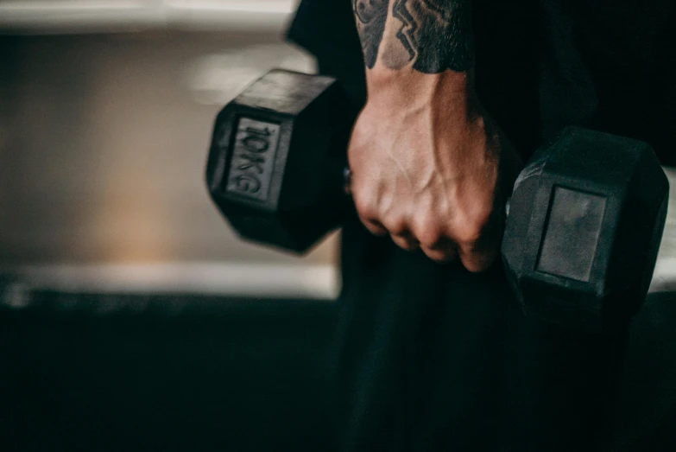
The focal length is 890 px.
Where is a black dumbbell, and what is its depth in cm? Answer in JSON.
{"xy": [548, 205], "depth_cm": 52.7}
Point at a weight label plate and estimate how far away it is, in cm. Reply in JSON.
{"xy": [571, 234], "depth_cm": 52.3}
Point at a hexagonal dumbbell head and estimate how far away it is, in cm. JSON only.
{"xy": [585, 228], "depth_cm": 51.9}
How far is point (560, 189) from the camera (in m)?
0.53
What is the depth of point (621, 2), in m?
0.54
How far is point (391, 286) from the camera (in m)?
0.65
